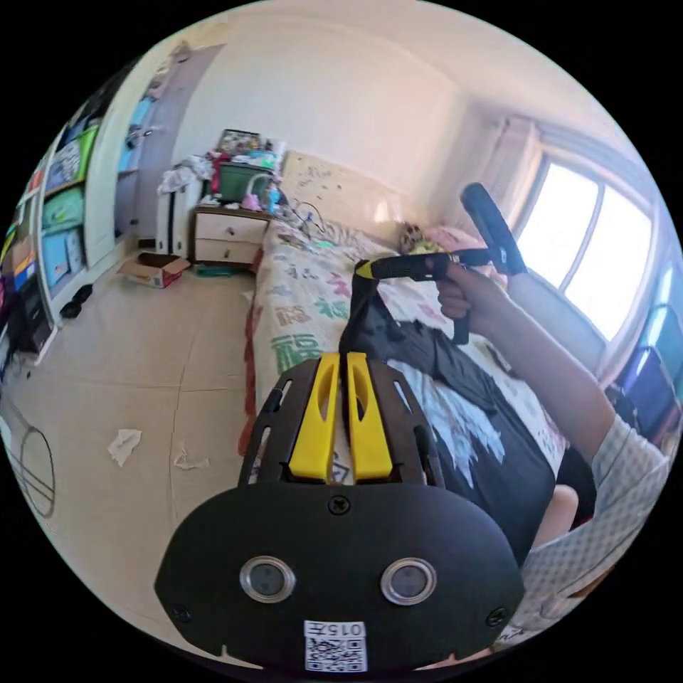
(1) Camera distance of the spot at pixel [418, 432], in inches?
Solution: around 2.9 in
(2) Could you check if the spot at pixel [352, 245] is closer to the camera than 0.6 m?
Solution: no
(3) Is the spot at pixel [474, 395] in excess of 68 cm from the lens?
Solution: no
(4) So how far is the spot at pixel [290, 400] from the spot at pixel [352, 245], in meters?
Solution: around 1.387 m
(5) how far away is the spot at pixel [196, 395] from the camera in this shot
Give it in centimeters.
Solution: around 63.2 cm
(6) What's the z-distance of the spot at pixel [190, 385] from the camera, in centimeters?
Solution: around 64.7 cm
